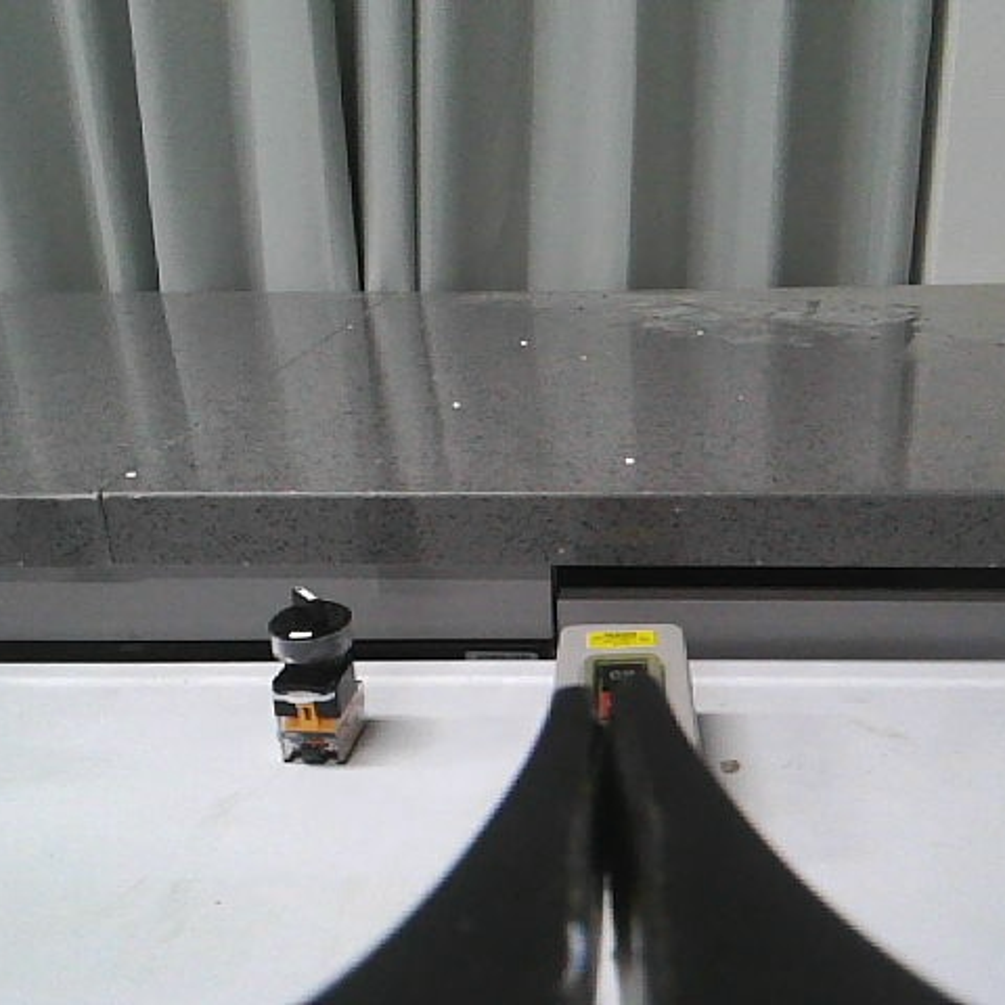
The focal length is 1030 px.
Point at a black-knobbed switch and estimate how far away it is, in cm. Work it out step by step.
Pixel: (315, 675)
Opposite edges: (313, 592), (322, 764)
Span in the image = √((322 − 313)² + (764 − 592)²) = 172 px
Real span ≈ 7.6 cm
Depth = focal length × real span ÷ span in the image = 1030 × 7.6 ÷ 172 = 45.5 cm
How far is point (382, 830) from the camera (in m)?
0.42
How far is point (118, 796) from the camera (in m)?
0.44
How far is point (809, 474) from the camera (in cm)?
52.9
